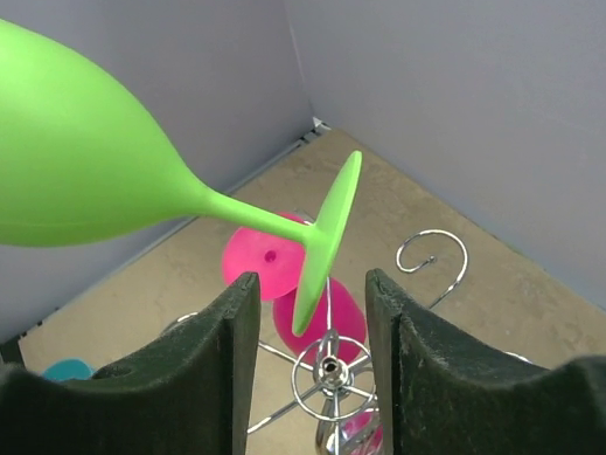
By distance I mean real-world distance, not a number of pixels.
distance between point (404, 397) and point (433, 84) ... 24.3 inches
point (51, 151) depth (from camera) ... 5.8 inches
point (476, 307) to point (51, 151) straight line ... 23.9 inches
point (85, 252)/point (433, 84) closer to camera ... point (433, 84)
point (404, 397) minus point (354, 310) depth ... -13.7 inches
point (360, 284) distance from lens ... 27.9 inches
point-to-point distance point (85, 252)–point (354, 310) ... 24.0 inches
